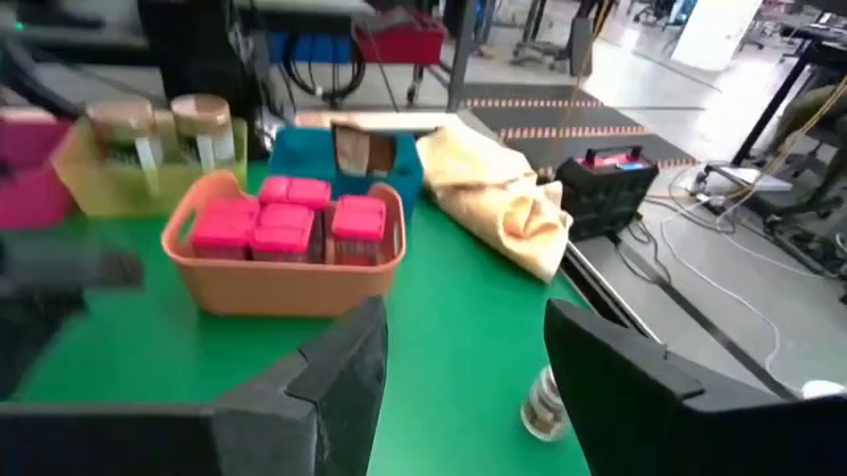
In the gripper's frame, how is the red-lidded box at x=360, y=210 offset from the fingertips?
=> left: 3.1 in / down: 2.5 in / forward: 12.0 in
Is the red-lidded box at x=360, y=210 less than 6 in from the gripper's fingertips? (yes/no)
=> no
